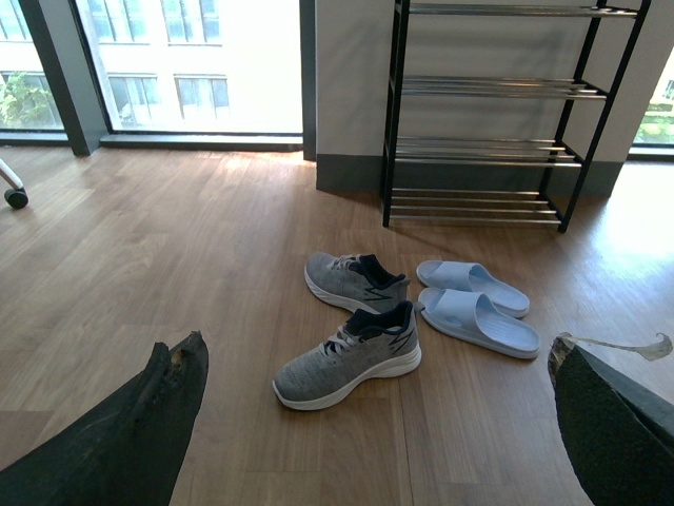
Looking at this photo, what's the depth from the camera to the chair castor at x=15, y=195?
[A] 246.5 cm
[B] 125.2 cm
B
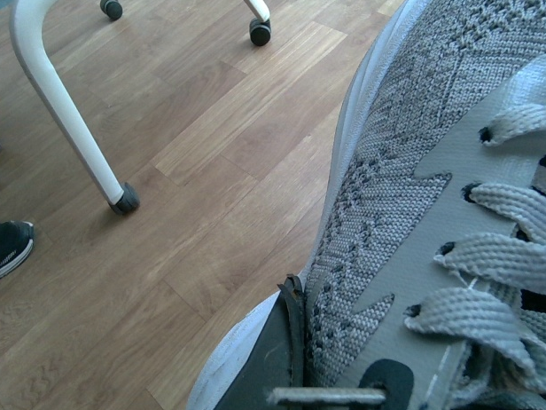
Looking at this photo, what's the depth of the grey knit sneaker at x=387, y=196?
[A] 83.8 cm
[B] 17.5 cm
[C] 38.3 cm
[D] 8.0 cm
D
